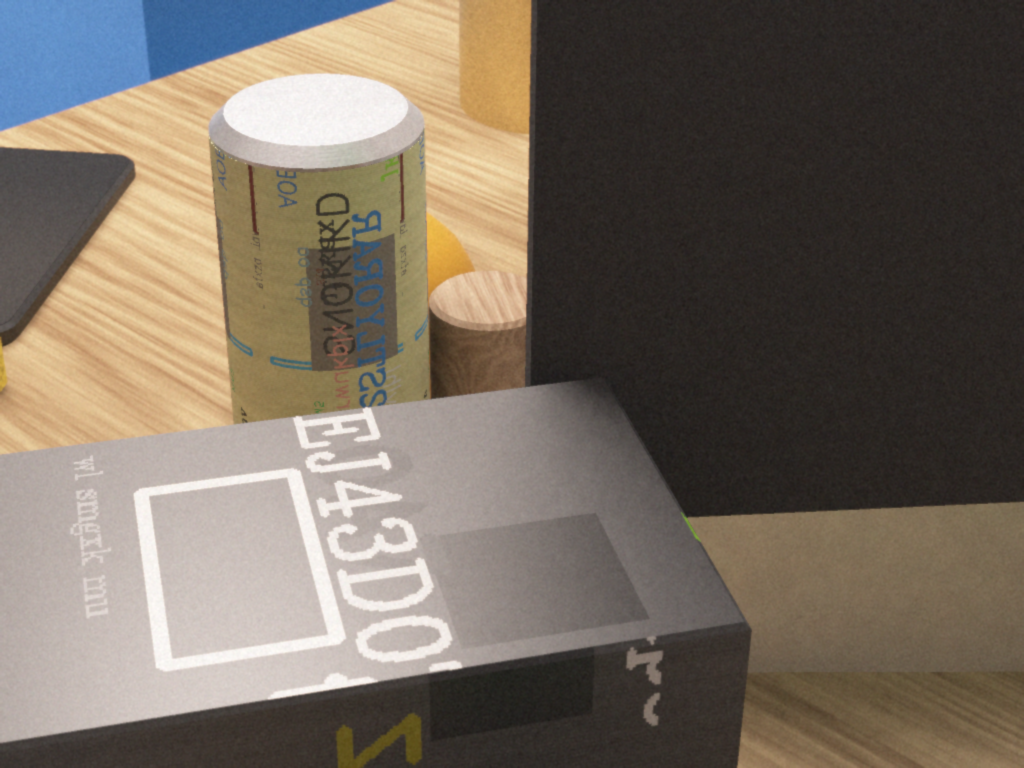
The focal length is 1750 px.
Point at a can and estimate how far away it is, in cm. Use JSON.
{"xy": [321, 246], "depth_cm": 41.9}
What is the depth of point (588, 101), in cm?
25.2
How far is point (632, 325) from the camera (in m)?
0.272
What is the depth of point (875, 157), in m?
0.261
